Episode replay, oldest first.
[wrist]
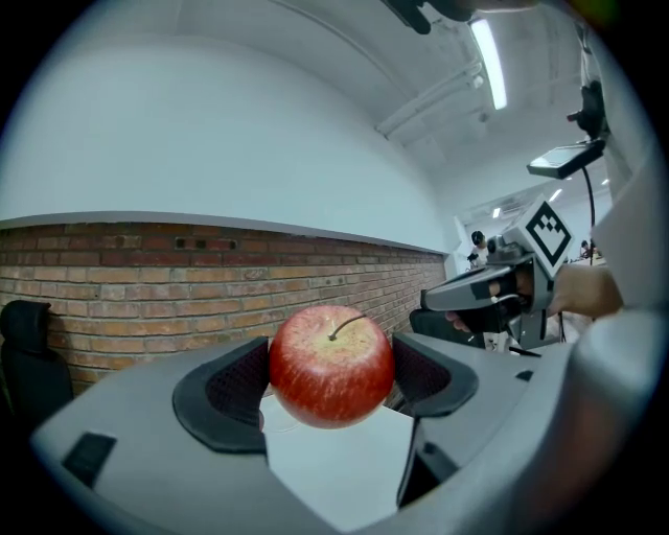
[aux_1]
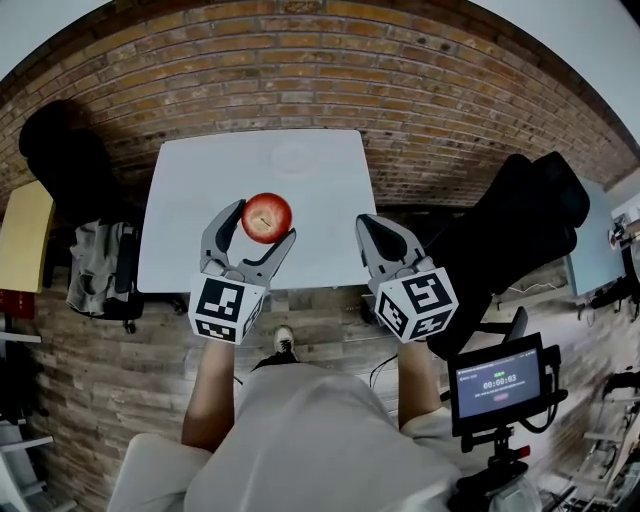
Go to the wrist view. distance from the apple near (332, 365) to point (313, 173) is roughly 79.7 cm
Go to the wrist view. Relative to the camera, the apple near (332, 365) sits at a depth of 6.0 cm.
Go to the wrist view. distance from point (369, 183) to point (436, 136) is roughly 224.8 cm
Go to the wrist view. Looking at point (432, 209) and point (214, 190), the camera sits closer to point (214, 190).
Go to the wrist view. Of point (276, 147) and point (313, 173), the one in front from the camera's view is point (276, 147).
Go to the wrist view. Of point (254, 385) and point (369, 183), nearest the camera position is point (254, 385).
